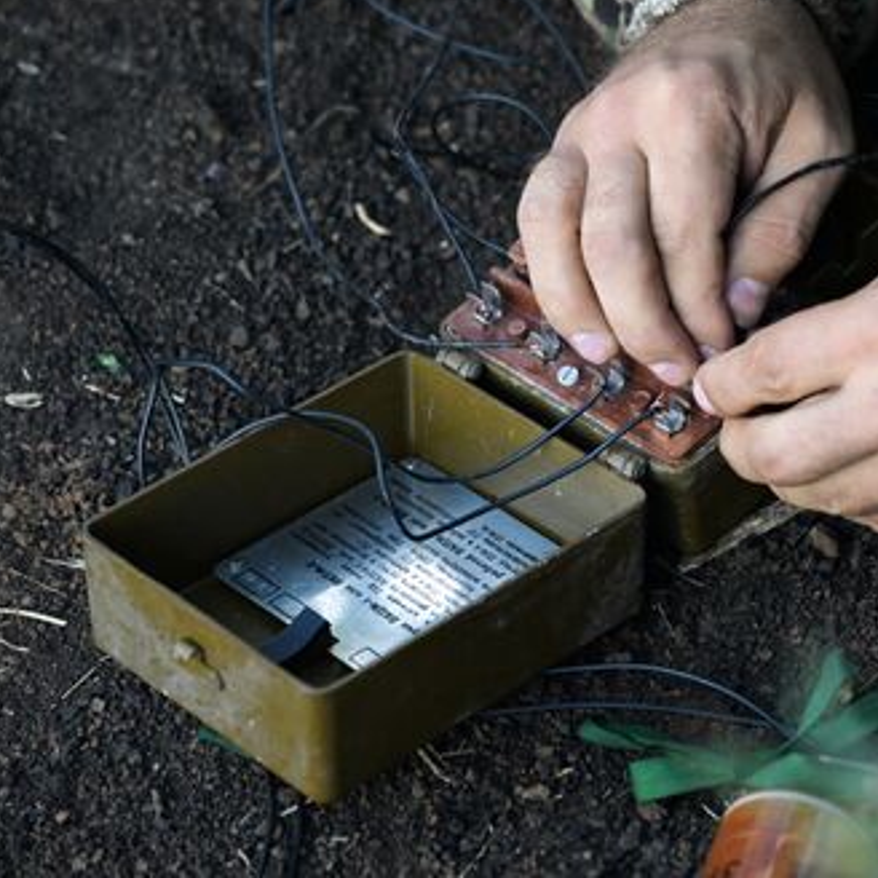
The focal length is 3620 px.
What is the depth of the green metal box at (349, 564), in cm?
131.1
